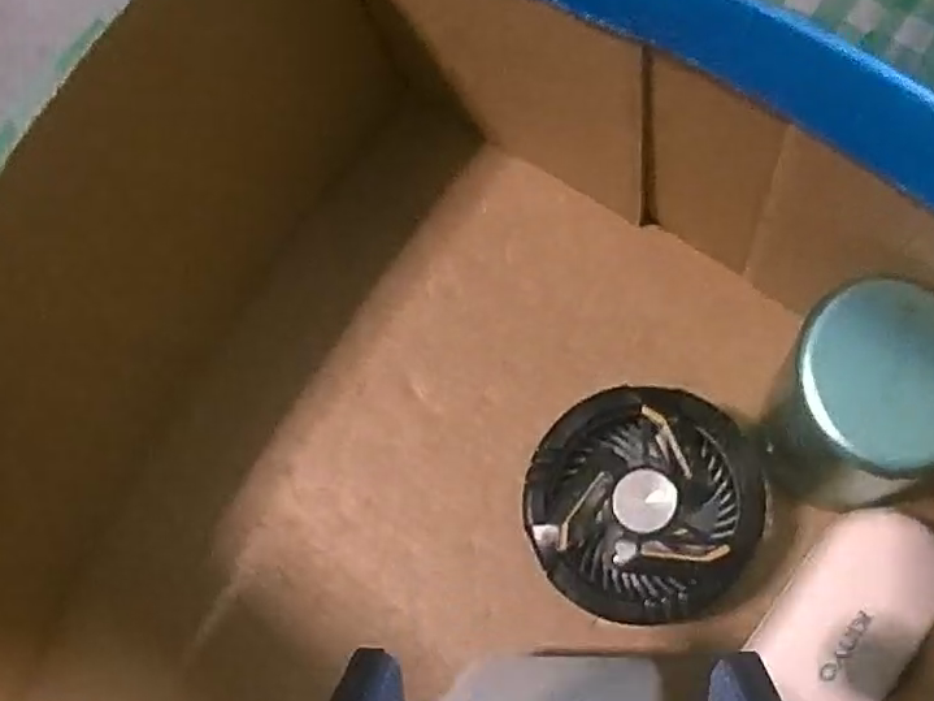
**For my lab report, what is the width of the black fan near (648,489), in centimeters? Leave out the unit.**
5.7

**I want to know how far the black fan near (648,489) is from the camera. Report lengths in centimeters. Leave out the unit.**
18.4

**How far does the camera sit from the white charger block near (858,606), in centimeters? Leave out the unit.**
17.6

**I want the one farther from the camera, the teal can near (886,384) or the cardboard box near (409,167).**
cardboard box

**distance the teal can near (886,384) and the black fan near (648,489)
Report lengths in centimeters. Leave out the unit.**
6.1

